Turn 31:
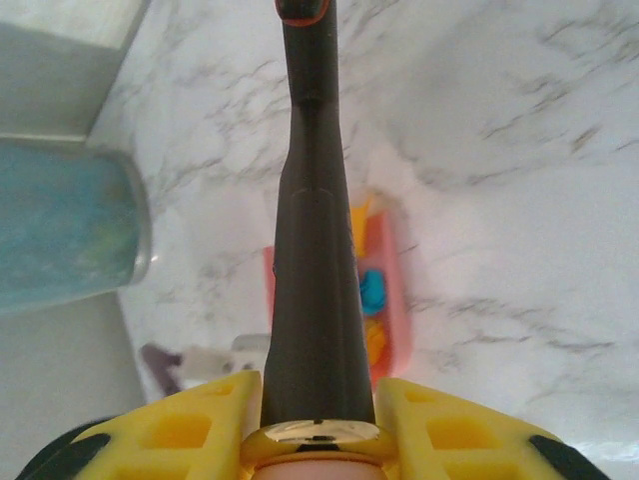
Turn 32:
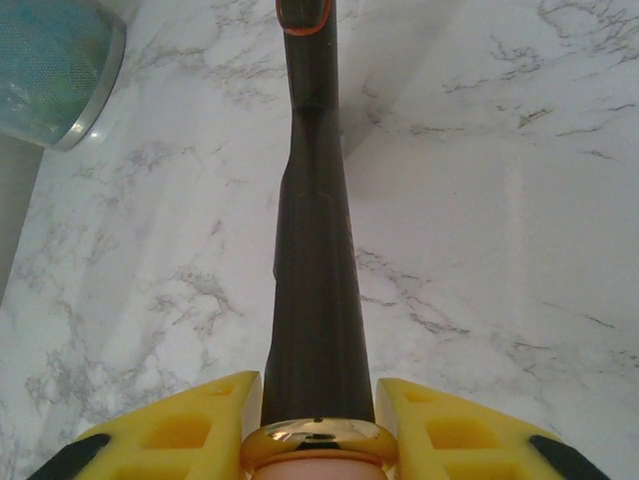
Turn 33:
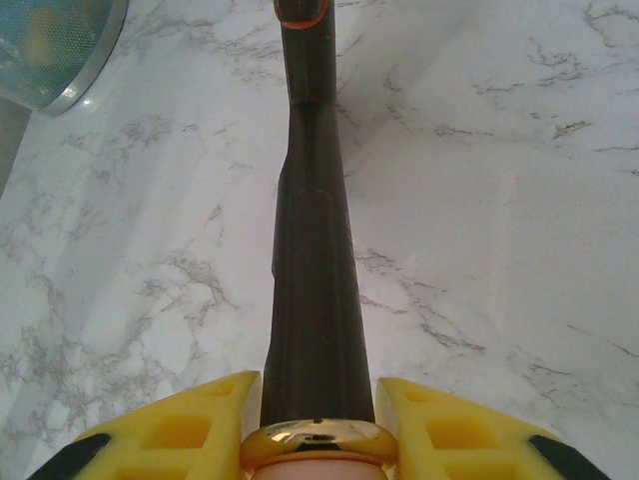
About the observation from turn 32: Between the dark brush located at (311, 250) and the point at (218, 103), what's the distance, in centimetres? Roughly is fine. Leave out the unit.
30

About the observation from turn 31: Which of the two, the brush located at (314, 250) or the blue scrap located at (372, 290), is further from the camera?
blue scrap

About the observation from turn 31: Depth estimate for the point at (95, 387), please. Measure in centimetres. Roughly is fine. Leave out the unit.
65

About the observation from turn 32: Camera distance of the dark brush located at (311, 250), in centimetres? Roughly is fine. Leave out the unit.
10

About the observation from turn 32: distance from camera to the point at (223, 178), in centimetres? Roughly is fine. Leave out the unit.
32

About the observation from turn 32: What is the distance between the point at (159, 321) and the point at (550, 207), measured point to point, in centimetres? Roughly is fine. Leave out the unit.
29

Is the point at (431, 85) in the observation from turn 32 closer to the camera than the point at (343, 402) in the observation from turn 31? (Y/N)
N

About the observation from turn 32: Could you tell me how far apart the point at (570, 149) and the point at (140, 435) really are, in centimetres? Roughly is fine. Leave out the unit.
19

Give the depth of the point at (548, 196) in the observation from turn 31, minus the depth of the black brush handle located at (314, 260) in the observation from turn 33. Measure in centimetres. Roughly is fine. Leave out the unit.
12

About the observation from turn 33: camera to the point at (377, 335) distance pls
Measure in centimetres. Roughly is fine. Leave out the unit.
20

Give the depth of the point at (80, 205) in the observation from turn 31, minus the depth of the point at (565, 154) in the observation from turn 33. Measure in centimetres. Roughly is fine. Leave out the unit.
31

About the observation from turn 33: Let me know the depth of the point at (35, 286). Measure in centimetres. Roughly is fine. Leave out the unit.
42

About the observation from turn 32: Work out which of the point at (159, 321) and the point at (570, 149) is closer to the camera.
point at (570, 149)

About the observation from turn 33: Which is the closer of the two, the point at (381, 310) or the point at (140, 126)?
point at (381, 310)

